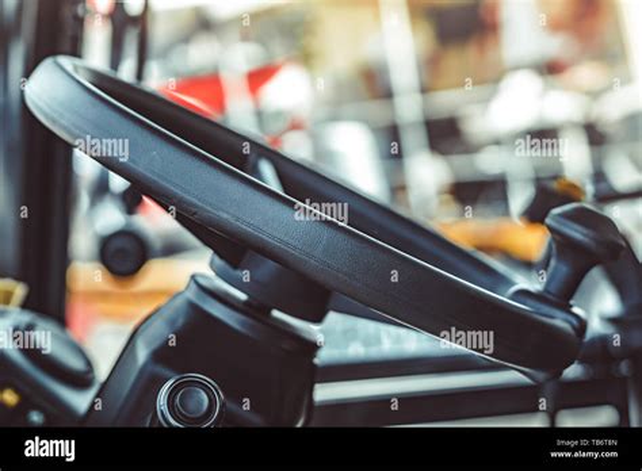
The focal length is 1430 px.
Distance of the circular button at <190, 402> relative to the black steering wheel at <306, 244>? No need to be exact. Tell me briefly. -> approx 15 cm
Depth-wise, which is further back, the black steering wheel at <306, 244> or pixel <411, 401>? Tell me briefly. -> Pixel <411, 401>.
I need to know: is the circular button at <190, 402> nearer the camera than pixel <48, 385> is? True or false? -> true
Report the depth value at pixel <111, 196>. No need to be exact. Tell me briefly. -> Depth: 121 cm.
